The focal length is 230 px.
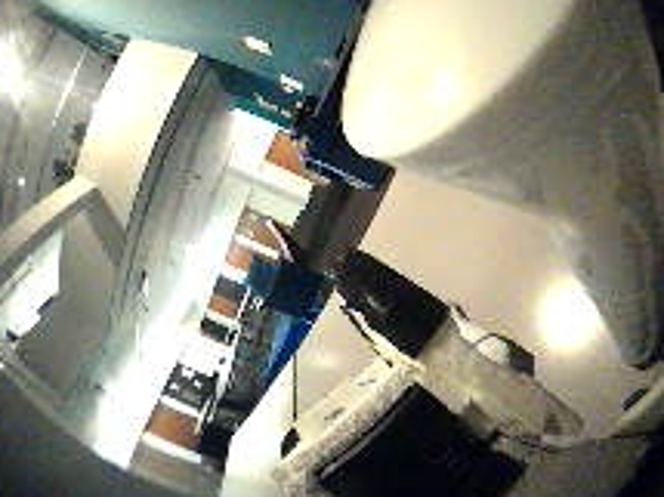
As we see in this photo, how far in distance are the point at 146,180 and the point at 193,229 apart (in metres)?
2.41

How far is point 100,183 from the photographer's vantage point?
2.38 metres

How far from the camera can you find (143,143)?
2.42m

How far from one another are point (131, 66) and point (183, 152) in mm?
1786

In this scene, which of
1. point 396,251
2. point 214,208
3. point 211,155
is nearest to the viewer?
point 396,251

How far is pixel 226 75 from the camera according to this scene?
10.216 ft

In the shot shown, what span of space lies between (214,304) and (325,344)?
5.77 metres

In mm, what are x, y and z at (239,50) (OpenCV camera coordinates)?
(-1045, -2346, 2017)

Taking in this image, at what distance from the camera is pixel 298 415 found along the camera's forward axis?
574mm

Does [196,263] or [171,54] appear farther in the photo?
[196,263]

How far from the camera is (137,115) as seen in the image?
7.558 ft

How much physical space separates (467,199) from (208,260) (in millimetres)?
5907

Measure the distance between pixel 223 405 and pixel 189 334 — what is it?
168.00 inches

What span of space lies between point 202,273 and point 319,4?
5.75m

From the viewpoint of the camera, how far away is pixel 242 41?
1.80 meters

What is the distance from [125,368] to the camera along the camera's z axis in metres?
3.51

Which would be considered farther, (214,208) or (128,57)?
(214,208)

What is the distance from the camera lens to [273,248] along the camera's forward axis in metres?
5.58

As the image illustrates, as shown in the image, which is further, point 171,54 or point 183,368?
point 183,368

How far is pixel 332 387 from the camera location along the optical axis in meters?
0.50

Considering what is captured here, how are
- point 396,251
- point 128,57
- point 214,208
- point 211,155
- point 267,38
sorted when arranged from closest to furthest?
point 396,251, point 267,38, point 128,57, point 211,155, point 214,208

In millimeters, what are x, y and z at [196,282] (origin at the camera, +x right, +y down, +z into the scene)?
(-3333, 946, 5245)

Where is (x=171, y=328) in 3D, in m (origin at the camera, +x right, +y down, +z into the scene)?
(-4.064, 2.263, 5.140)
